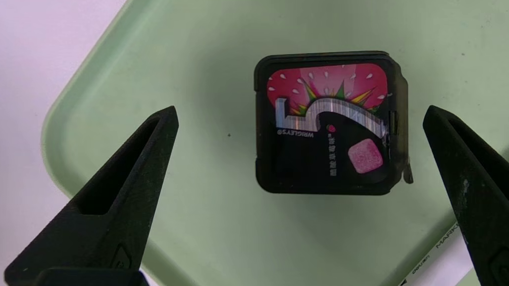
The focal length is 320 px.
(1) Looking at the small dark food box, how wide is it?
Solution: approximately 4.4 cm
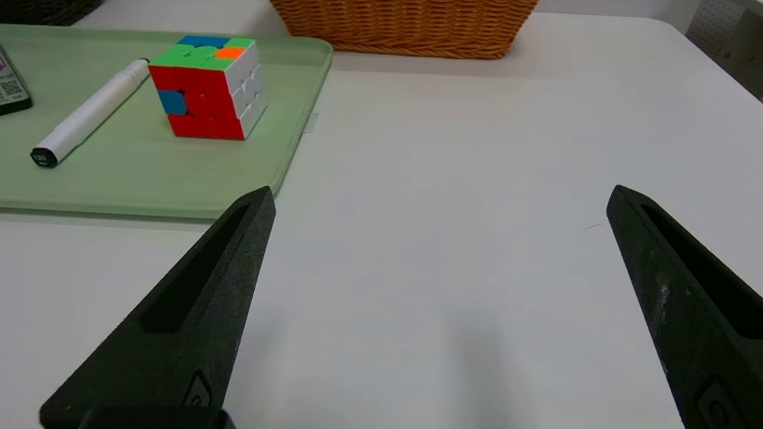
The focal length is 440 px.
(2) Looking at the coloured puzzle cube, how wide is it?
Solution: approximately 7.6 cm
